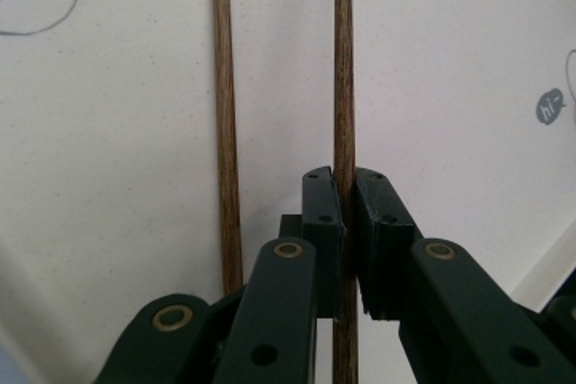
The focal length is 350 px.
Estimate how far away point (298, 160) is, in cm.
13.0
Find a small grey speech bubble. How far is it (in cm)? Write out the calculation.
Position in the image: (552, 104)
Edge pixels: (549, 92), (549, 124)
Size in pixels = 124 − 92 = 32 px
Real size ≈ 1.9 cm
Depth = focal length × real size ÷ size in pixels = 350 × 1.9 ÷ 32 = 20.8 cm
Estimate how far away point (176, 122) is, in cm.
11.0
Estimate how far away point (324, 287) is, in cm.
8.0
